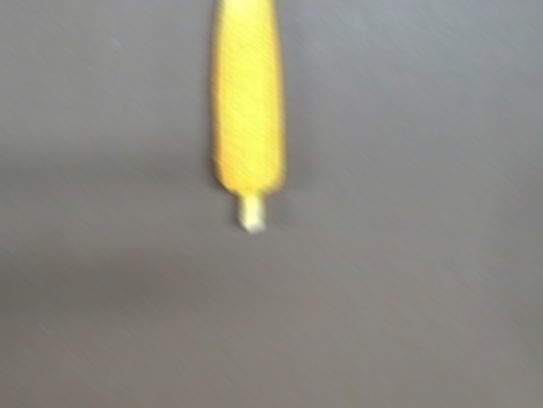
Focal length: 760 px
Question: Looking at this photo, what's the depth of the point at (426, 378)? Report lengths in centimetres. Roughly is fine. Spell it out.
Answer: sixty-three centimetres

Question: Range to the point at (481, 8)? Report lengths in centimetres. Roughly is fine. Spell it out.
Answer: fifty-eight centimetres

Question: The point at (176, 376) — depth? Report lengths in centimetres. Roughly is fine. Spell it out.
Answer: sixty-three centimetres

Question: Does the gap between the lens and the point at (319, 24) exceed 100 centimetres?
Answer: no

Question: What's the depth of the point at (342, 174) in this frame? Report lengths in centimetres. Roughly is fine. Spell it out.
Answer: sixty centimetres

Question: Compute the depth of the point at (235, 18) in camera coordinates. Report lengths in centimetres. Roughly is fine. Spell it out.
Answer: fifty-five centimetres

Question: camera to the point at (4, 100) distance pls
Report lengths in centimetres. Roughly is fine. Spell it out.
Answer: fifty-nine centimetres

